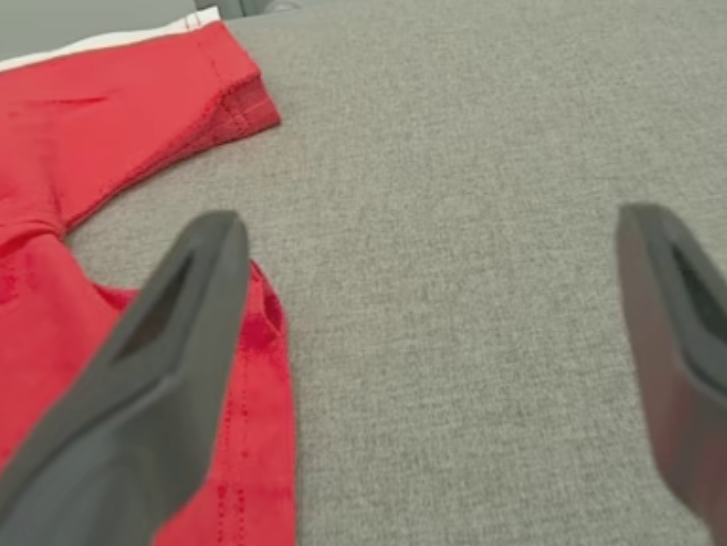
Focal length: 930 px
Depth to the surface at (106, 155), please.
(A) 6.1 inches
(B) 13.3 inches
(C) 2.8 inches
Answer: (B) 13.3 inches
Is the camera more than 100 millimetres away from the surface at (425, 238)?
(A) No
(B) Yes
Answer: (B) Yes
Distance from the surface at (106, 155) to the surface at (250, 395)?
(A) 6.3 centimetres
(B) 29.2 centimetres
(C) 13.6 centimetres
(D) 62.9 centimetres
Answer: (C) 13.6 centimetres
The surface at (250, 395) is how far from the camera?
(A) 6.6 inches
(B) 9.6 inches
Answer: (B) 9.6 inches
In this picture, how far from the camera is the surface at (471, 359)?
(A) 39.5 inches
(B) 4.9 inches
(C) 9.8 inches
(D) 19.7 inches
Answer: (C) 9.8 inches
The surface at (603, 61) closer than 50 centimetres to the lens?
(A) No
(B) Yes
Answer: (B) Yes
